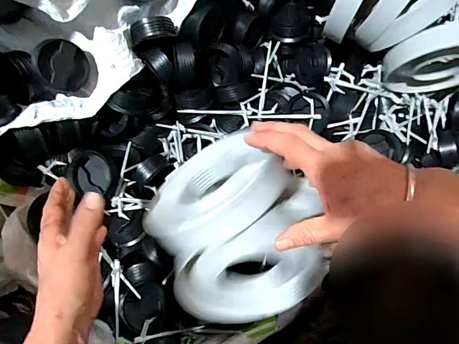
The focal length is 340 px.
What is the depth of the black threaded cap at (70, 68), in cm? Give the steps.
Endpoints: (36, 66), (97, 66)
Actual span ≈ 8.9 cm
Span in pixels = 97 − 36 = 61 px
Depth = focal length × actual span ÷ span in pixels = 340 × 8.9 ÷ 61 = 49.6 cm
